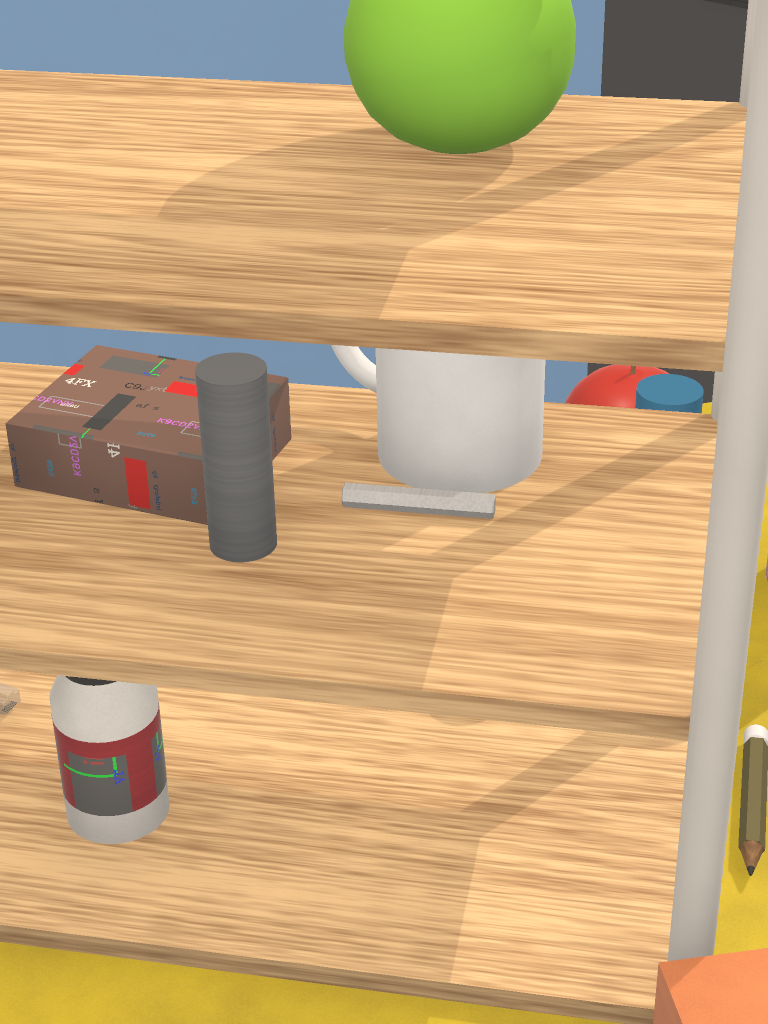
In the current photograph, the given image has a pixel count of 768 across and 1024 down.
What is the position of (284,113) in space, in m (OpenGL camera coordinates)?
(-0.037, 0.150, -0.666)

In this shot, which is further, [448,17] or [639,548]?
[639,548]

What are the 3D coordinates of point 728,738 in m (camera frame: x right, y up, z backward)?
(0.109, -0.072, -0.561)

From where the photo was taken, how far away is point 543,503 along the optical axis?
681mm

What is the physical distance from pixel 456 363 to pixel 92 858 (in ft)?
0.812

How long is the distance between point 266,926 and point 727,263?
0.309 m

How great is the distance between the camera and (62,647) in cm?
60.6

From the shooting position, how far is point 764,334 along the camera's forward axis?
1.594 ft

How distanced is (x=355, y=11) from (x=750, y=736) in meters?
0.358

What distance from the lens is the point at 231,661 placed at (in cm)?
59.8

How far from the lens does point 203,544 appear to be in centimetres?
66.0

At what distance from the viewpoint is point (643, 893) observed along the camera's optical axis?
68.9 cm

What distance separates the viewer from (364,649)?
60.2cm

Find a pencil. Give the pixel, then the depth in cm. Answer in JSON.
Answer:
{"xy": [753, 796], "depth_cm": 73.5}

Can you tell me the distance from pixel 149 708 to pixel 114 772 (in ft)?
0.096

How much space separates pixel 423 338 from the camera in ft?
1.687

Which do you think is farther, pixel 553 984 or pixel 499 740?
pixel 499 740

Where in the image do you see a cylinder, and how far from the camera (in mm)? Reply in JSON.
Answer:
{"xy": [237, 456], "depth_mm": 626}

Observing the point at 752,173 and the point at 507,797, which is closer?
the point at 752,173
